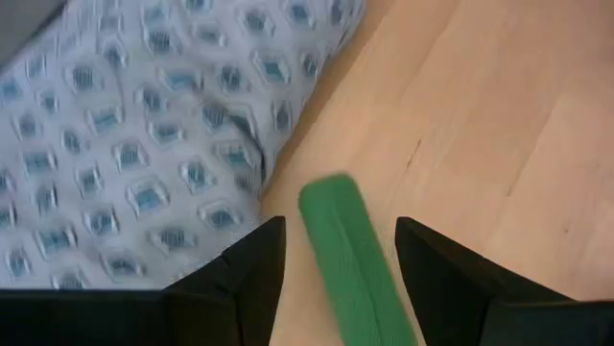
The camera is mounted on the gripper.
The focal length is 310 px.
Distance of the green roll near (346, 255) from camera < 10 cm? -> No.
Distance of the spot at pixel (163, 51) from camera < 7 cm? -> No.
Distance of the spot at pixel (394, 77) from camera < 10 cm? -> No.
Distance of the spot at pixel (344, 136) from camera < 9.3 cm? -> No.
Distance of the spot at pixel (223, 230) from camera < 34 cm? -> Yes.
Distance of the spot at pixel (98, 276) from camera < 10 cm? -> No.
